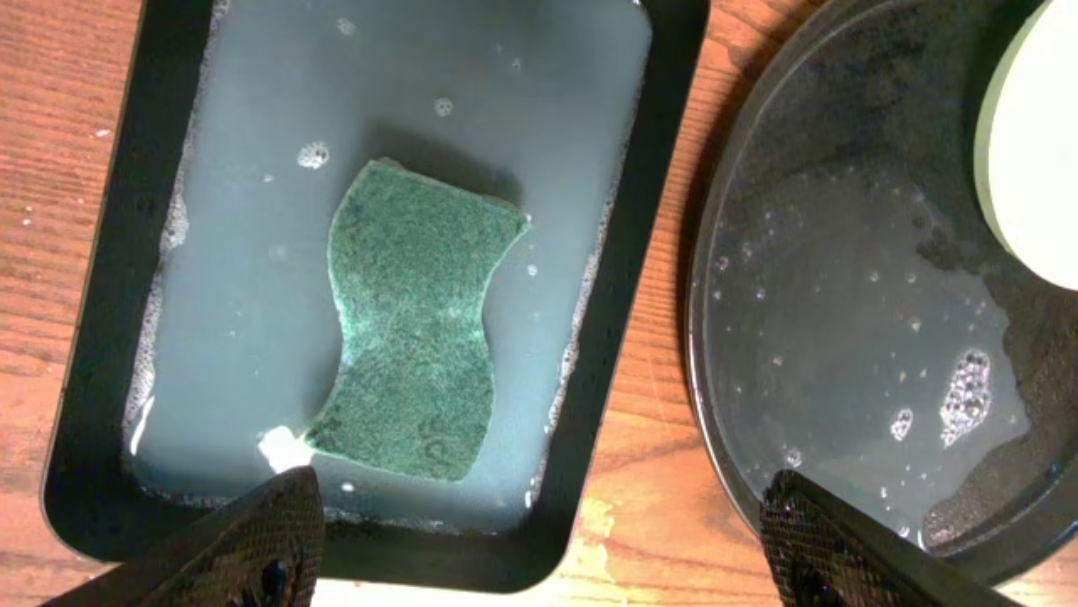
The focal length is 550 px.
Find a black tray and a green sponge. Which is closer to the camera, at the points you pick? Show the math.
Black tray: at (844, 338), depth ≈ 29.3 cm
Green sponge: at (413, 321), depth ≈ 21.2 cm
Comparison: 21.2 < 29.3
Answer: green sponge
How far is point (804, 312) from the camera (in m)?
0.284
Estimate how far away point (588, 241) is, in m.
0.251
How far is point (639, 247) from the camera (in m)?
0.235
